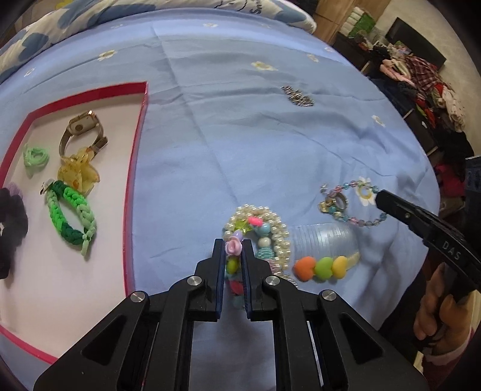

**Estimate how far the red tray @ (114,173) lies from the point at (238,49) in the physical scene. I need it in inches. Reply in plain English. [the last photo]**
Just about 15 inches.

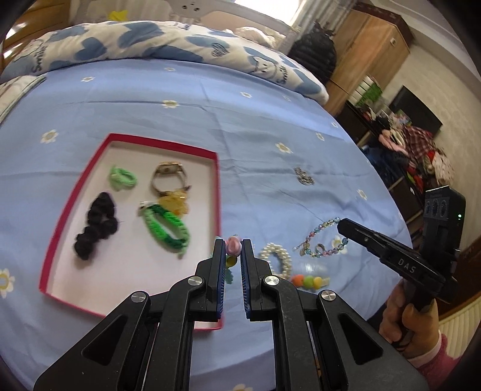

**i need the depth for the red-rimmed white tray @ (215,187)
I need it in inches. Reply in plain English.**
12 inches, roughly.

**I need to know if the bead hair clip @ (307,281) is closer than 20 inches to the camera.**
Yep

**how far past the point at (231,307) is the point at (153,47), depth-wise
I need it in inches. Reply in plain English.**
13 inches, approximately.

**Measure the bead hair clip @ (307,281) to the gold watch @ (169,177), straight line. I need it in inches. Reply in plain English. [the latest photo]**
It comes to 11 inches.

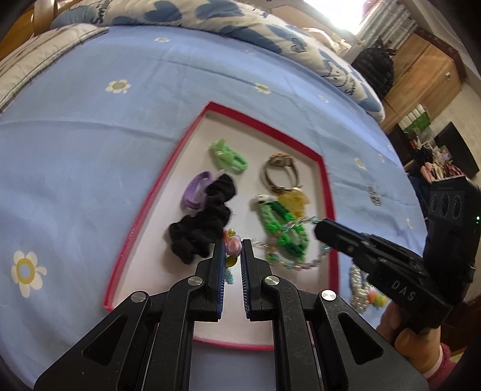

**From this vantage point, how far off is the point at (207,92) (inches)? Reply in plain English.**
Around 12 inches.

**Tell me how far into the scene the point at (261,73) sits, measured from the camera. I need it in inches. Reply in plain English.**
About 17 inches from the camera.

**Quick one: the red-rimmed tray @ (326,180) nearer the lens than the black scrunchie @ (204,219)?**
Nope

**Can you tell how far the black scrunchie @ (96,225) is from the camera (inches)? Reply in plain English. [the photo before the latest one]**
The black scrunchie @ (96,225) sits about 7 inches away.

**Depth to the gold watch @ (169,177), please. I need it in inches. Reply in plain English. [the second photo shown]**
11 inches.

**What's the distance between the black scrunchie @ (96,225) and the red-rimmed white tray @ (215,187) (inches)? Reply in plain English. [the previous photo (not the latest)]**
About 7 inches apart.

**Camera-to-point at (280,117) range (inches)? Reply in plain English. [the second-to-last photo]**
Approximately 24 inches.

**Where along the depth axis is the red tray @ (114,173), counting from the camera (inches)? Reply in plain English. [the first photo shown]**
About 6 inches from the camera.

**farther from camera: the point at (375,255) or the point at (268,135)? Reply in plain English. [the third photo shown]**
The point at (268,135) is the farther one.

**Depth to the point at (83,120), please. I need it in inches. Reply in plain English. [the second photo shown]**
Roughly 11 inches from the viewpoint.

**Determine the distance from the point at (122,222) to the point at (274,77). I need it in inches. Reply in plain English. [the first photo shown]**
13 inches or so.

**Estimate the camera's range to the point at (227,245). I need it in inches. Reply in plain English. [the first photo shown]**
About 5 inches from the camera.

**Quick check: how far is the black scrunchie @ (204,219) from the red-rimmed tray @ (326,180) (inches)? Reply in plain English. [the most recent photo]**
They're about 8 inches apart.

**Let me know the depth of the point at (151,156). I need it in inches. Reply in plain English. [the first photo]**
6 inches, roughly.

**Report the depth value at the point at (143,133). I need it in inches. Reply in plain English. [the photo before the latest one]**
13 inches, roughly.

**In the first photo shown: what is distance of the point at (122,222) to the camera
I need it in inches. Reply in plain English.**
5 inches.

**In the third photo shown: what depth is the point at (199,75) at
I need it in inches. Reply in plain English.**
Estimated at 13 inches.

